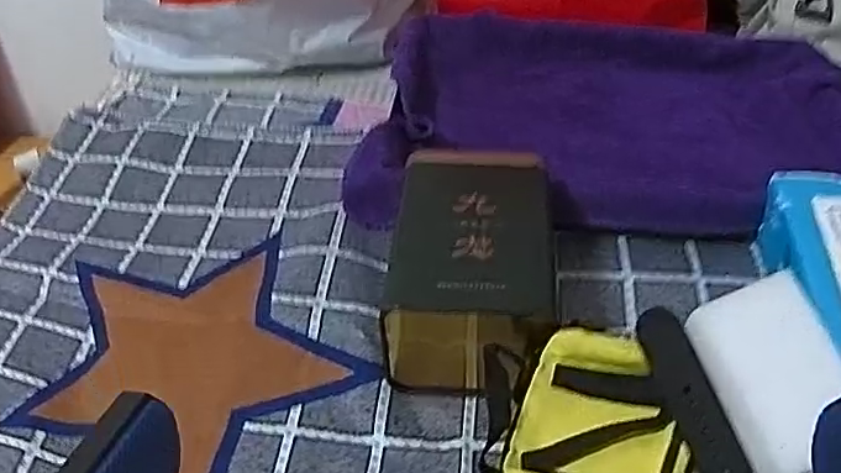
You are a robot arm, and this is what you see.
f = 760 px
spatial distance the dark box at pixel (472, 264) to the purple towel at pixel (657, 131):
245 mm
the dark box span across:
77 mm
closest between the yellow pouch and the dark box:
the yellow pouch
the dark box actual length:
127 mm
